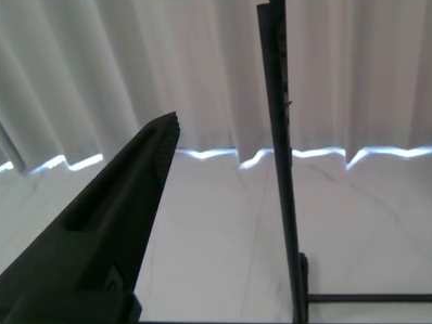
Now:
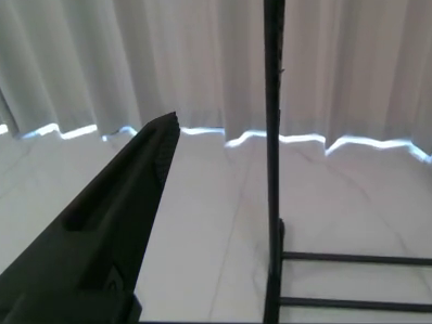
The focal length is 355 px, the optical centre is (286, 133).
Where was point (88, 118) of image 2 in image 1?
[94, 147]
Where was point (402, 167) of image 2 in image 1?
out of view
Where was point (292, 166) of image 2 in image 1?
[311, 187]
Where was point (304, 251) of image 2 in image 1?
[332, 293]
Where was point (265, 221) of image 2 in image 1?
[282, 254]
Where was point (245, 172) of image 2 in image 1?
[261, 197]
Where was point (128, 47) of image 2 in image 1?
[127, 71]
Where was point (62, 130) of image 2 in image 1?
[69, 162]
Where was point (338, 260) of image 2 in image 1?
[370, 299]
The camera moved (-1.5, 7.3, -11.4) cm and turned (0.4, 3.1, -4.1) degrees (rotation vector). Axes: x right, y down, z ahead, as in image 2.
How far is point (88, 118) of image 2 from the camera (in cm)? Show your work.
Match in image 1: (94, 147)
Lens distortion: small
Without the rotation = (94, 147) rotated by (-0.4, -3.1, 4.1) degrees = (68, 135)
Disparity in x = 68 − 88 = -20 px
Pixels from centre = 68 − 286 = -218 px
Depth = (focal length × move right − pixels from centre × move ahead) / disparity = (355 × (-1.5) − (-218) × (-11.4)) / (-20) = (-532.5 − 2485.2) / (-20) = -3017.7 / (-20) = 150.9 cm
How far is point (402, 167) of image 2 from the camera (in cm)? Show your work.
Match in image 1: out of view, so can't triangulate
Estimated depth ≈ 141.1 cm
